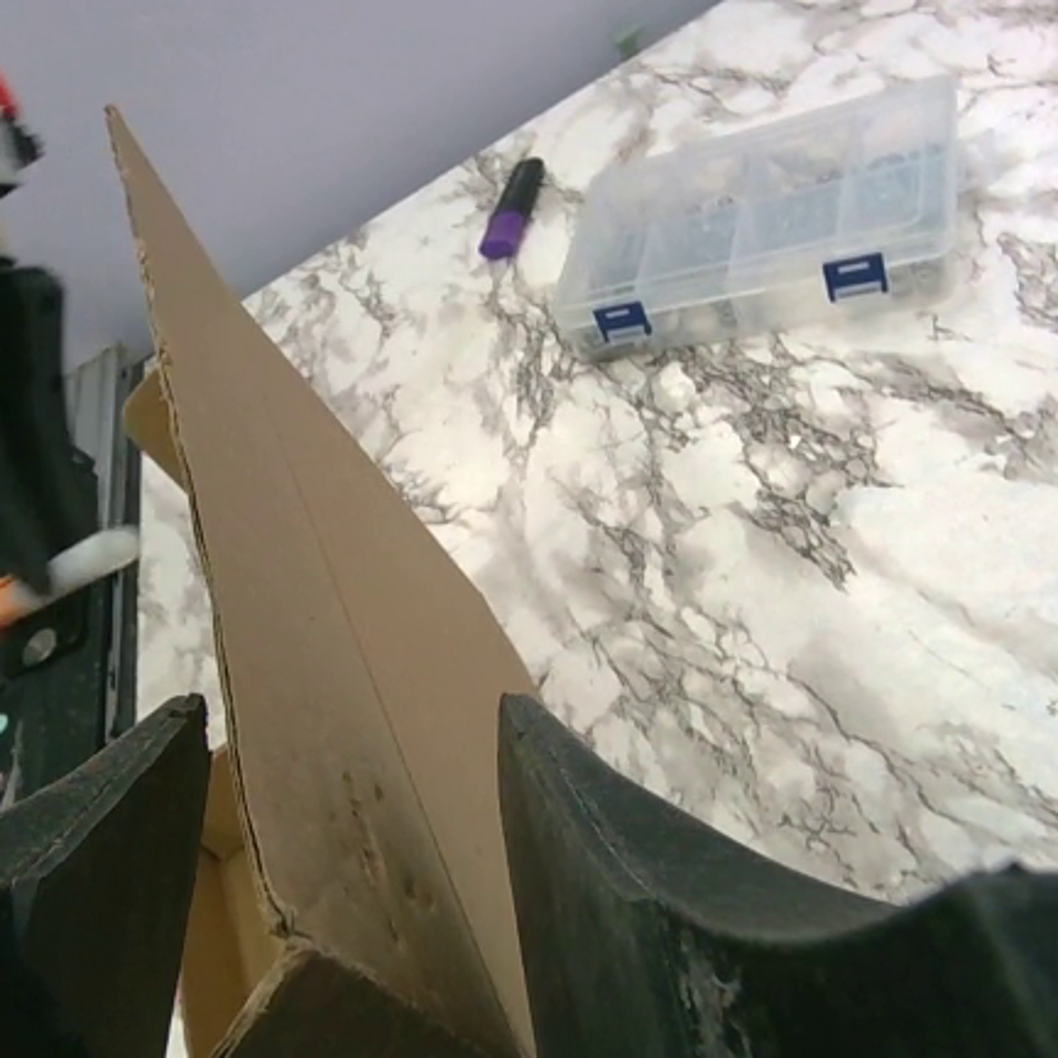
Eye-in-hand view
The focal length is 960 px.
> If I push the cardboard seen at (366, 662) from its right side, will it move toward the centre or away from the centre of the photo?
away from the centre
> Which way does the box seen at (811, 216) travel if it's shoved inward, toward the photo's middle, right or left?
left
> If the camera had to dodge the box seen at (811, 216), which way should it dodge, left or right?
left
